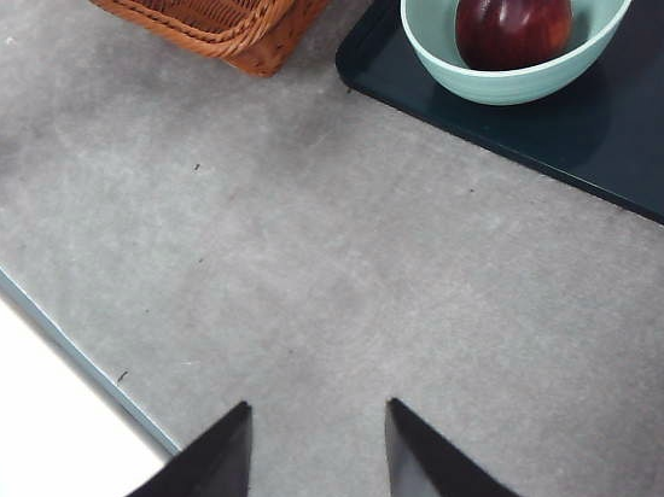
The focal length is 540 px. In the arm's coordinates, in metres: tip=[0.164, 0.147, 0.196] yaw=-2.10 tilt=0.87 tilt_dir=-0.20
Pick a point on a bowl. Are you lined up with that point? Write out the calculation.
Bowl: at (429, 18)
Spot straight below the gripper: (441, 488)
Error right in the image ≈ 0.024 m, ignoring height (the point only appears left of the landing spot because of the viewpoint)
Error up in the image ≈ 0.260 m
Image right, in the arm's axes = (cos(yaw), sin(yaw)) = (cos(-2.10), sin(-2.10)) = (-0.505, -0.863)
Image up, in the arm's axes = (-sin(yaw), cos(yaw)) = (0.863, -0.505)
Move = error right × image right + error up × image up = 0.024 × (-0.505, -0.863) + 0.260 × (0.863, -0.505) = (0.212, -0.152) m
Target = tip + move = (0.164, 0.147) + (0.212, -0.152) = (0.376, -0.005) m
Length of the move = √(0.212² + (-0.152)²) = 0.261 m
Lined up (within 0.02 m)? 0.261 ≥ 0.02, so no
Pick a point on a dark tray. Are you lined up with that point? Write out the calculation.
Dark tray: at (611, 135)
Spot straight below the gripper: (441, 488)
Error right in the image ≈ 0.110 m
Error up in the image ≈ 0.182 m
Image right, in the arm's axes = (cos(yaw), sin(yaw)) = (cos(-2.10), sin(-2.10)) = (-0.505, -0.863)
Image up, in the arm's axes = (-sin(yaw), cos(yaw)) = (0.863, -0.505)
Move = error right × image right + error up × image up = 0.110 × (-0.505, -0.863) + 0.182 × (0.863, -0.505) = (0.102, -0.187) m
Target = tip + move = (0.164, 0.147) + (0.102, -0.187) = (0.266, -0.040) m
Length of the move = √(0.102² + (-0.187)²) = 0.213 m
Lined up (within 0.02 m)? 0.213 ≥ 0.02, so no
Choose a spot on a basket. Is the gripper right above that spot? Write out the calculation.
Basket: at (254, 35)
Spot straight below the gripper: (441, 488)
Error right in the image ≈ -0.081 m
Error up in the image ≈ 0.264 m
Image right, in the arm's axes = (cos(yaw), sin(yaw)) = (cos(-2.10), sin(-2.10)) = (-0.505, -0.863)
Image up, in the arm's axes = (-sin(yaw), cos(yaw)) = (0.863, -0.505)
Move = error right × image right + error up × image up = -0.081 × (-0.505, -0.863) + 0.264 × (0.863, -0.505) = (0.269, -0.063) m
Target = tip + move = (0.164, 0.147) + (0.269, -0.063) = (0.433, 0.084) m
Length of the move = √(0.269² + (-0.063)²) = 0.276 m
Lined up (within 0.02 m)? 0.276 ≥ 0.02, so no
